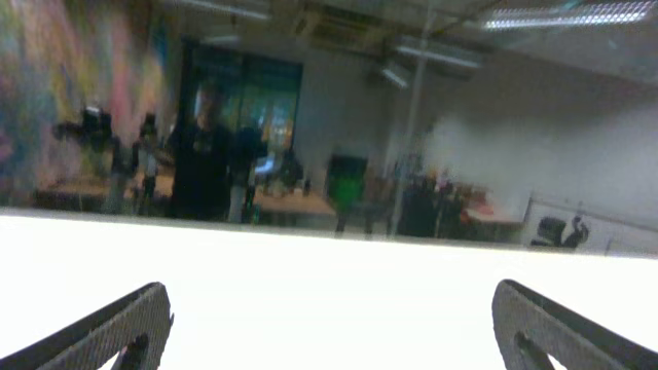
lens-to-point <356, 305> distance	25.2 inches
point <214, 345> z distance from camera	19.6 inches
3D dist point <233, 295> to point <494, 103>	81.2 inches
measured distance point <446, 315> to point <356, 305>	7.3 inches
